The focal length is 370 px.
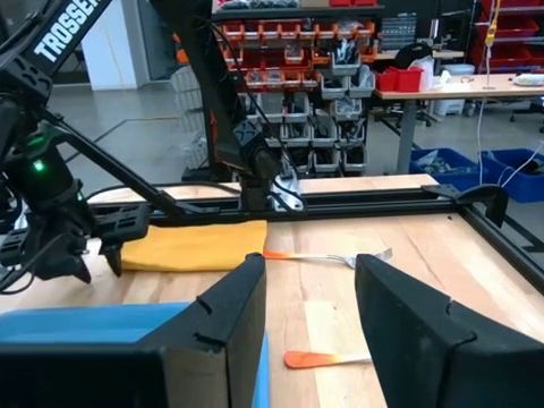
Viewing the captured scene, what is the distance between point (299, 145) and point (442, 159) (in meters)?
1.26

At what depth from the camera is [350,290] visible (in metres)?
0.47

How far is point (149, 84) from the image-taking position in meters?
6.09

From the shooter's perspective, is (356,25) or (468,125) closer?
(356,25)

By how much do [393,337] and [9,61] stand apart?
418mm

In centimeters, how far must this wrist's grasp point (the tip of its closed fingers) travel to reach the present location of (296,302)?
36.6

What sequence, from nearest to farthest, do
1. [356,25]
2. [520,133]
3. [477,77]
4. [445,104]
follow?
[356,25] → [477,77] → [520,133] → [445,104]

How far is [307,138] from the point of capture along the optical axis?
2.20 m

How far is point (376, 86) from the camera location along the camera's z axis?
84.77 inches

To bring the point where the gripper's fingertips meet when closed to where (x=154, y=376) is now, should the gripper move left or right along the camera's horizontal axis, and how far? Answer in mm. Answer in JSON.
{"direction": "left", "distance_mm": 22}

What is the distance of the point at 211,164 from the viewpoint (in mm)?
2764

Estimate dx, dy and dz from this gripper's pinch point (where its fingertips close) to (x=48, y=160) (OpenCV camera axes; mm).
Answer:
(-254, -66, 285)

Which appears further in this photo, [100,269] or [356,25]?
[356,25]

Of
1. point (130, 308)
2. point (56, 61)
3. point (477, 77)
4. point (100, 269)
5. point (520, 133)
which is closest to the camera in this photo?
point (56, 61)

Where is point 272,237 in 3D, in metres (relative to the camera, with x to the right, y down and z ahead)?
(0.001, 0.055, 0.601)

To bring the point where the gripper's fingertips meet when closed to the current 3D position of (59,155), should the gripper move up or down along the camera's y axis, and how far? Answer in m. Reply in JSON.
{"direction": "up", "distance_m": 0.073}

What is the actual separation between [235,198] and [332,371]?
400 mm

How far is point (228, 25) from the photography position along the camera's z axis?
6.644ft

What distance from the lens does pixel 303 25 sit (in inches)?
78.72

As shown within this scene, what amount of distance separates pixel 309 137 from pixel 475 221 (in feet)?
5.47

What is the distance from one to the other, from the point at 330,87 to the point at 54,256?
1.91m

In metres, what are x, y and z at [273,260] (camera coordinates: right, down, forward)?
(0.003, 0.084, 0.545)

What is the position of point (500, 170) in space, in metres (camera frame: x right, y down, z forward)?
(1.604, -0.235, 2.537)

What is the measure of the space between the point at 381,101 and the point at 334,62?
1.328 feet

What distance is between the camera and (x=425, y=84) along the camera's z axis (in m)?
2.13

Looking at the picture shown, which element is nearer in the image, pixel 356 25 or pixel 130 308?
pixel 130 308

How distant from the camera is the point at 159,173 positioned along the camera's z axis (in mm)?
2990
